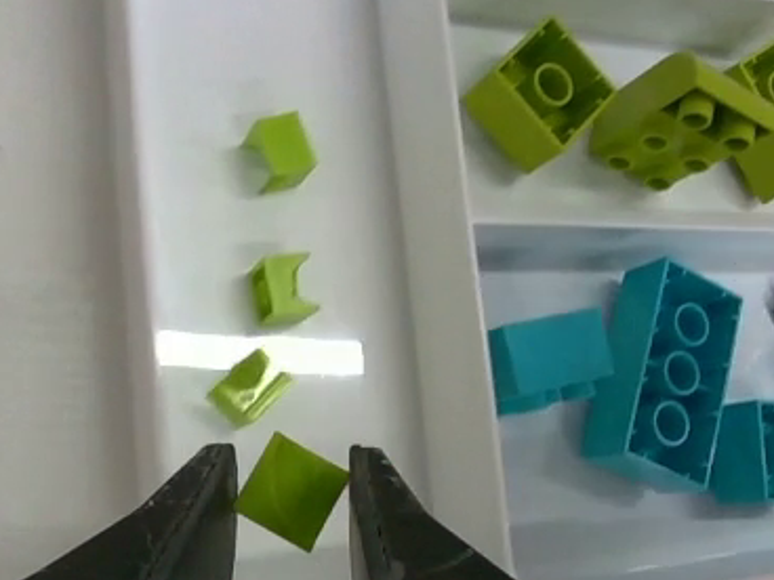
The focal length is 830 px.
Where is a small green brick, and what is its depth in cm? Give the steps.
Location: (293, 490)
Edges: (269, 531), (312, 453)
Size in pixels = sqrt((312 - 269)^2 + (531 - 453)^2) = 89 px
Real size: about 1.5 cm
Distance from the camera = focal length * real size / size in pixels = 830 * 1.5 / 89 = 14.0 cm
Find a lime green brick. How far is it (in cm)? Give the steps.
Location: (545, 91)
Edges: (496, 141), (585, 52)
Size in pixels = sqrt((585 - 496)^2 + (141 - 52)^2) = 126 px
Real size: about 3.8 cm
Distance from the camera = focal length * real size / size in pixels = 830 * 3.8 / 126 = 25.0 cm
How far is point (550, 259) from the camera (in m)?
0.251
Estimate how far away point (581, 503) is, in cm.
24.9
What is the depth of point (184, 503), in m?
0.111
